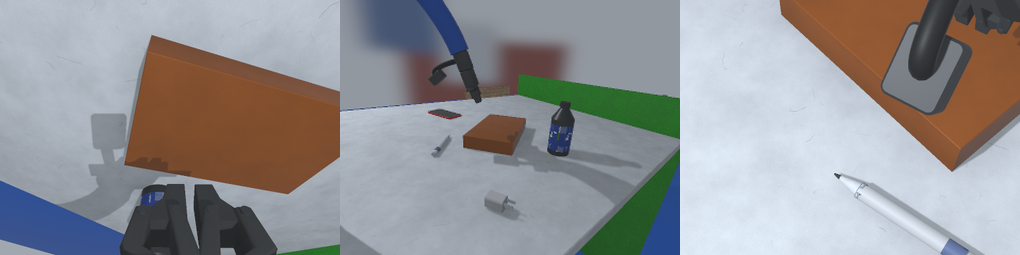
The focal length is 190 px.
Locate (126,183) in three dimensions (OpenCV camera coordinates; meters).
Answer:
(-0.079, 0.104, 0.358)

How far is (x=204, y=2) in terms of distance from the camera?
16.4 cm

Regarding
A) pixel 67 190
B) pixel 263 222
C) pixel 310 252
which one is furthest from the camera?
pixel 310 252

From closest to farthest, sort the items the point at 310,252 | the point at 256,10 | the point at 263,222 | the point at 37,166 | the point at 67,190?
the point at 256,10 → the point at 37,166 → the point at 67,190 → the point at 263,222 → the point at 310,252

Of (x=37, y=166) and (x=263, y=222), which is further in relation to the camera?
(x=263, y=222)

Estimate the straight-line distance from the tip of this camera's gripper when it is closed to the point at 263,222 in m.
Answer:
0.452

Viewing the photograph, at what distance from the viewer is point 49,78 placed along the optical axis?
21.5cm

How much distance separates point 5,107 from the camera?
0.243m

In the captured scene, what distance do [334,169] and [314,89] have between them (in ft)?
0.659

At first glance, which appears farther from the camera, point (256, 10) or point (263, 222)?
point (263, 222)

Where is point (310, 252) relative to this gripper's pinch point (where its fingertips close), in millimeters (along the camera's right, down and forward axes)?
(412, 338, 471)

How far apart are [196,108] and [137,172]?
19.4cm

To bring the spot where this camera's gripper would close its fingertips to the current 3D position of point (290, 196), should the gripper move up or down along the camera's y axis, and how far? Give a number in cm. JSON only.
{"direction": "down", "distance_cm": 9.7}

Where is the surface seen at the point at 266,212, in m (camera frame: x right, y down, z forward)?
(0.214, 0.189, 0.428)

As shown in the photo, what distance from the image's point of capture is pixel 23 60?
0.201m

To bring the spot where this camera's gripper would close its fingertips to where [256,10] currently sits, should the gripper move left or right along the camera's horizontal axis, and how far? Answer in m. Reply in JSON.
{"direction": "right", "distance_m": 0.064}

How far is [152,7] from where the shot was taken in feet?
0.550

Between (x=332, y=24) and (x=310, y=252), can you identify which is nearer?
(x=332, y=24)

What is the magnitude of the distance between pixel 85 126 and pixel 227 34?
0.676 ft

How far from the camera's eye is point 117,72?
0.209 metres

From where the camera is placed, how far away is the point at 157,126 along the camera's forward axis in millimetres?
204

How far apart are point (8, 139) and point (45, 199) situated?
0.179 metres

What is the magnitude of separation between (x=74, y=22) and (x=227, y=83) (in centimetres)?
14.9

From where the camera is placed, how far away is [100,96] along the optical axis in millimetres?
229

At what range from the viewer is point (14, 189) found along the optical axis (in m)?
2.185

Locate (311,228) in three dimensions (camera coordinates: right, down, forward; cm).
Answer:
(35.1, 25.0, 48.1)

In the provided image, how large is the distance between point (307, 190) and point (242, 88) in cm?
31.3
